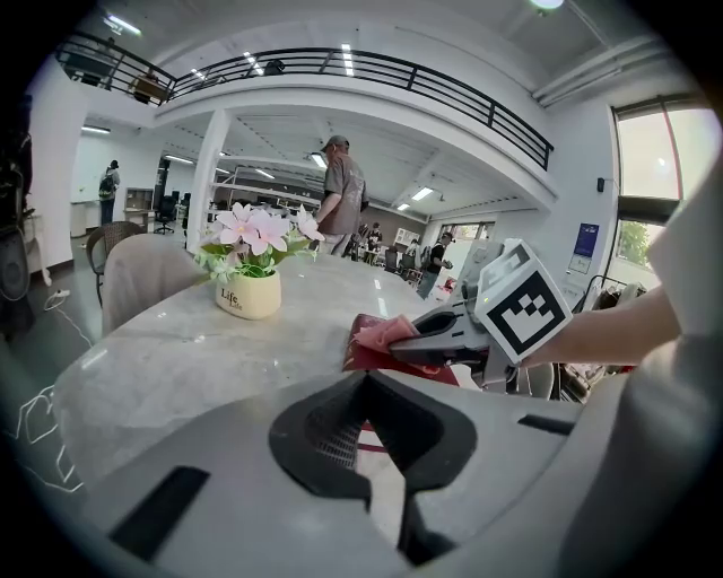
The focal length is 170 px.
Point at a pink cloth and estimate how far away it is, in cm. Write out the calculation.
Position in the image: (375, 338)
Opposite edges: (362, 346), (413, 326)
Size in the image = sqrt((413 - 362)^2 + (346 - 326)^2) = 55 px
Physical size: about 7.4 cm
Depth = focal length * physical size / size in the image = 170 * 7.4 / 55 = 22.9 cm
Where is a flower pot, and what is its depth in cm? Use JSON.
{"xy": [250, 298], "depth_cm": 26.1}
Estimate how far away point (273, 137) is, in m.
2.831
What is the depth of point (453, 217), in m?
4.330
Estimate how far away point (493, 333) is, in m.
0.113
